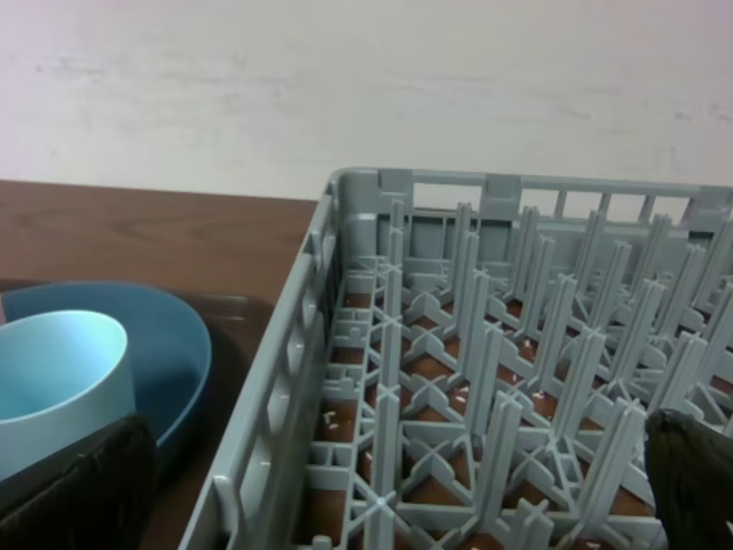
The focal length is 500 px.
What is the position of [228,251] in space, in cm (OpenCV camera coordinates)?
(-13.9, -2.4, 51.2)

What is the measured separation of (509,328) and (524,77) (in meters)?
0.287

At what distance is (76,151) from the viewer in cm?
63.0

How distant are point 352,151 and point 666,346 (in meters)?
0.382

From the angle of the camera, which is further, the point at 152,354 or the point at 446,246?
the point at 446,246

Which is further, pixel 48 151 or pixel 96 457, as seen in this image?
pixel 48 151

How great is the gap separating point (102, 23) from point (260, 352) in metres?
0.509

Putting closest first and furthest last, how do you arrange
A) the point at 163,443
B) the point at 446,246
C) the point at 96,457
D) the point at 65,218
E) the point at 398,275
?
1. the point at 96,457
2. the point at 163,443
3. the point at 398,275
4. the point at 446,246
5. the point at 65,218

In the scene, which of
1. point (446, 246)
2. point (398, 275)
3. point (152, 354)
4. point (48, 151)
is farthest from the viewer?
point (48, 151)

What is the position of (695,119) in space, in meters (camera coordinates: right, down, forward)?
(0.354, -0.168, 0.515)

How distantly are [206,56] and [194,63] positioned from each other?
0.057 feet

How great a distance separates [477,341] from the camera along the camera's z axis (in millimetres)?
325

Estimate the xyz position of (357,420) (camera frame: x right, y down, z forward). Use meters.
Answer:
(-0.005, 0.089, 0.306)

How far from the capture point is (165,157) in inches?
24.32

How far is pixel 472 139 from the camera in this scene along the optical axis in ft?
1.831

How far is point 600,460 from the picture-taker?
0.233 meters

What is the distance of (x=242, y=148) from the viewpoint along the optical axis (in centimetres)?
59.9

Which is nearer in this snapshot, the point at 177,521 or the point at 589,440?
the point at 177,521

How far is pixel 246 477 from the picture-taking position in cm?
19.0

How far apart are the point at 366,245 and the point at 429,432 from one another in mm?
205

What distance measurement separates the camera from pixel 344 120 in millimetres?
568

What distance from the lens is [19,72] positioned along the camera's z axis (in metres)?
0.591

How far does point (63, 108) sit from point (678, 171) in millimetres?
719
